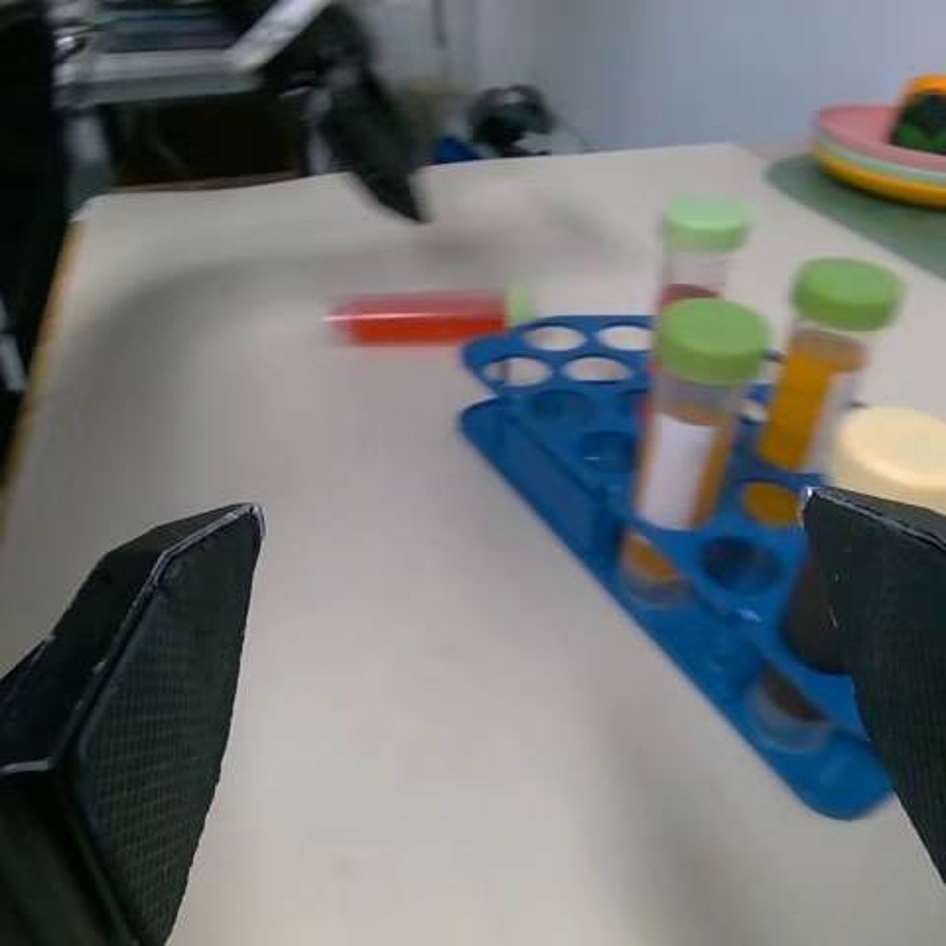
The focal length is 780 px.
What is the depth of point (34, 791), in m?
0.055
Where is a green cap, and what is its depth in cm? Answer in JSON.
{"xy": [712, 339], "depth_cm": 23.3}
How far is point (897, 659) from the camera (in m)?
0.080
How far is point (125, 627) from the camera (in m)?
0.066
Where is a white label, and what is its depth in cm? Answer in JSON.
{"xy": [680, 444], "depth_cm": 25.2}
